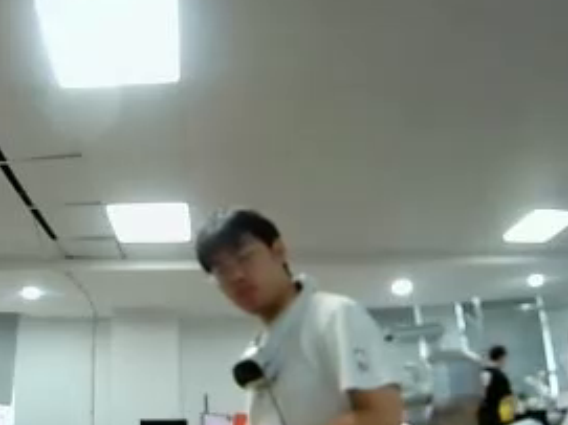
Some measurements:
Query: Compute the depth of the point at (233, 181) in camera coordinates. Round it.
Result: Approximately 2.9 m.
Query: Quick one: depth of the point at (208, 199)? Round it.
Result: Approximately 3.1 m.
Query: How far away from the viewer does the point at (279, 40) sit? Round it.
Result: Approximately 1.9 m.
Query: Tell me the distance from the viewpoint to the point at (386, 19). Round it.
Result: Approximately 1.8 m.
